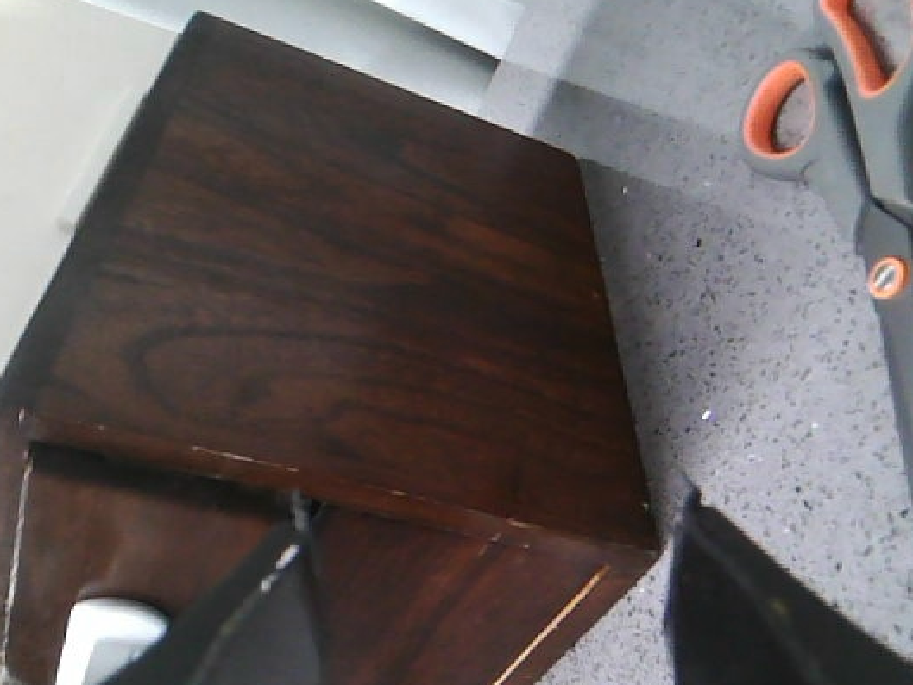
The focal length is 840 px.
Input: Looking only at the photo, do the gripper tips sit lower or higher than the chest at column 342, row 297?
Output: In the photo, the gripper tips appear lower than the chest at column 342, row 297.
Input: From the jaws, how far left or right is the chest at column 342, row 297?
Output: 5 cm to the left, more or less.
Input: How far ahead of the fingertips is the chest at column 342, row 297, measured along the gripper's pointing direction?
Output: Something like 19 cm.
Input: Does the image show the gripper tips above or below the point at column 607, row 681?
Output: The gripper tips appear above the point at column 607, row 681 in the image.
